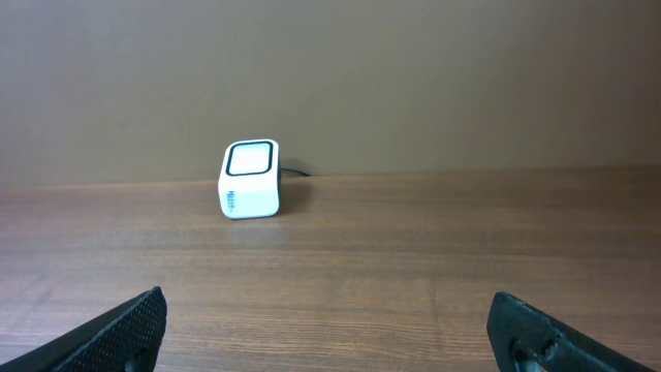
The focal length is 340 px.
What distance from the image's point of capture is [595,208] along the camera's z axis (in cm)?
47.2

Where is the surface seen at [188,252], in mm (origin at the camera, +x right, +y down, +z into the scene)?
(-187, 91, 450)

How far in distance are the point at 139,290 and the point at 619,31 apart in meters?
0.75

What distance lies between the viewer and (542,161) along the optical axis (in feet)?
1.94

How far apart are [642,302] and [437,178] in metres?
0.32

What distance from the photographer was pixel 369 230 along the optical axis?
0.46 m

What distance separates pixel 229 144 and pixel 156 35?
0.706ft

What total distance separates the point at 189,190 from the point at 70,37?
32.6cm

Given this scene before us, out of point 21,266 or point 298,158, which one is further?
point 298,158

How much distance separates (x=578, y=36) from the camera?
502 mm

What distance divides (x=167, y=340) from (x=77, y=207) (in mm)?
427

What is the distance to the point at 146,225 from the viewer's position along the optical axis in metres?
0.52

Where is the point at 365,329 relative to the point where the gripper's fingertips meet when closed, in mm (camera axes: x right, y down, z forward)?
(36, 101, 221)

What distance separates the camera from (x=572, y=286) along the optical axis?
0.34m

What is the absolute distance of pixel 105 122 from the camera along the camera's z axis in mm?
636

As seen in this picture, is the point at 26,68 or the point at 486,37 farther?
the point at 26,68

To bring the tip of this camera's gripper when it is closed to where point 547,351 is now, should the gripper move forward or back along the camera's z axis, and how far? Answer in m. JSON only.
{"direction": "back", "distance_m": 0.024}

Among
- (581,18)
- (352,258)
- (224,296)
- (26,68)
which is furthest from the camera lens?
(26,68)

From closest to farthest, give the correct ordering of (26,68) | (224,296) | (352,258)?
(224,296)
(352,258)
(26,68)

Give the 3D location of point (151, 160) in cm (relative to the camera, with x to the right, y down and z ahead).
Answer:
(-35.0, -4.8, 66.3)

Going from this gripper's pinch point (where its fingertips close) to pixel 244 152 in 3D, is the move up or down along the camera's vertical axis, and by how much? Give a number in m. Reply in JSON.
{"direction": "up", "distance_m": 0.088}

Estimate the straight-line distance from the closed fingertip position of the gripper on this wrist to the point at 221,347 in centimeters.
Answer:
26.2

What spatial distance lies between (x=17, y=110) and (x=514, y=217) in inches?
35.41

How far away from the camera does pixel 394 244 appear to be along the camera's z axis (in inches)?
17.02

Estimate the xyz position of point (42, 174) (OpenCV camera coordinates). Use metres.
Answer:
(-0.600, -0.023, 0.700)

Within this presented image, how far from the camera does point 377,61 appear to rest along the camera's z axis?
54.5 cm

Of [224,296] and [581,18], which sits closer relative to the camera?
[224,296]
